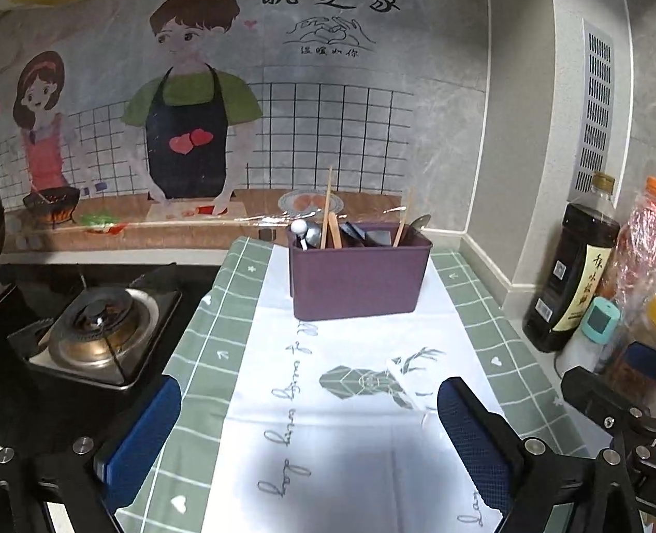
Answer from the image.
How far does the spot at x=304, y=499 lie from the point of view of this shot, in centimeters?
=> 21.2 centimeters.
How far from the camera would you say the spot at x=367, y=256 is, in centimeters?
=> 38.8 centimeters.
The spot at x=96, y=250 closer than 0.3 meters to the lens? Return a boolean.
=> False
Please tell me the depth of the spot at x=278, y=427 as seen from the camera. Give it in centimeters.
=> 27.3 centimeters.
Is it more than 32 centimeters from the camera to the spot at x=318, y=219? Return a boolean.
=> True
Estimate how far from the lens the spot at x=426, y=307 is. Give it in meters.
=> 0.464 meters.
